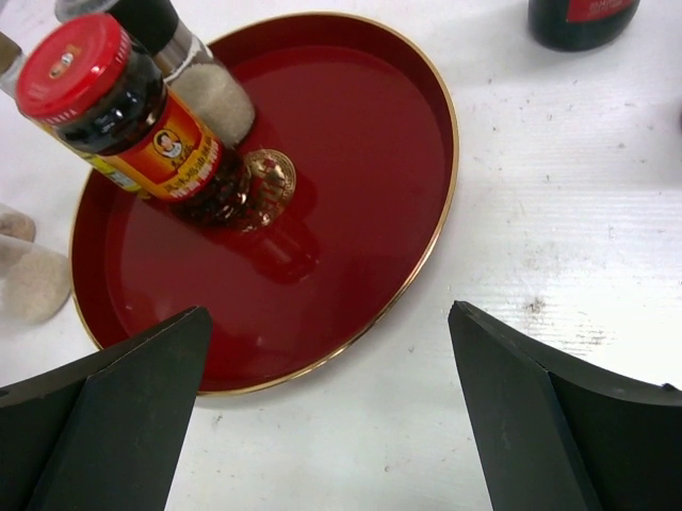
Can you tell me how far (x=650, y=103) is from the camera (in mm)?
245

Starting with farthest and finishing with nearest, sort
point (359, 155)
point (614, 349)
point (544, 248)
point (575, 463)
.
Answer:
point (359, 155) → point (544, 248) → point (614, 349) → point (575, 463)

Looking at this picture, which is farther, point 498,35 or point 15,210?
point 15,210

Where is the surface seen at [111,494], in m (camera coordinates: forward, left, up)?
(0.085, 0.048, -0.049)

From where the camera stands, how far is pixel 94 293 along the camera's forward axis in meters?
0.31

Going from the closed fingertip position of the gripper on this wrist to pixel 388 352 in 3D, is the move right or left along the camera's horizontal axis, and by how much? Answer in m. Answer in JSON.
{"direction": "right", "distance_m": 0.031}

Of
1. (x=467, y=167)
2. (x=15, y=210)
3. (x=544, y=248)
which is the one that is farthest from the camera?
(x=15, y=210)

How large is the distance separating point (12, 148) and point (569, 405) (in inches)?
22.67

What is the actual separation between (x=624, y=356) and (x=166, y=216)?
0.32m

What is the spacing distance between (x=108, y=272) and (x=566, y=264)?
32.4 cm

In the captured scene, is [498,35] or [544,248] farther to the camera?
[498,35]

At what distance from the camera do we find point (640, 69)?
0.837ft

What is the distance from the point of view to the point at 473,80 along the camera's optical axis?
0.29 meters

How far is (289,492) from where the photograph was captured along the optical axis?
23.0cm

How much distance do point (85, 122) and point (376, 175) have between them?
169 millimetres

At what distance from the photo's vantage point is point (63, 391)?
74 mm

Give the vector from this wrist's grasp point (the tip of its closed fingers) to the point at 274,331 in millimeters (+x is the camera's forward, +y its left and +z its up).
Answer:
(115, 38, -26)

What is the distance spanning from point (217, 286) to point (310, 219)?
3.14 inches

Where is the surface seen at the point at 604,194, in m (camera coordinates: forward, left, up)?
(0.234, -0.148, 0.037)

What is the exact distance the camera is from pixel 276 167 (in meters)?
0.31

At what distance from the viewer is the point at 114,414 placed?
87 millimetres

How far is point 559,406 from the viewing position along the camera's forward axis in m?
0.07

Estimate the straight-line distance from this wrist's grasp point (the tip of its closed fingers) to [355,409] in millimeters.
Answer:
108

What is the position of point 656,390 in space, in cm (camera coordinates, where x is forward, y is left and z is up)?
(7.1, -5.4, -2.2)

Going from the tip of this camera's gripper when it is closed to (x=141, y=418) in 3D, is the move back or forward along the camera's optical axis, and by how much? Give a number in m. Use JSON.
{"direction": "back", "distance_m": 0.051}

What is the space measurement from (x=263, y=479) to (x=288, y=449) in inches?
0.85

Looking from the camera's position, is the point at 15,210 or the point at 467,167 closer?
the point at 467,167
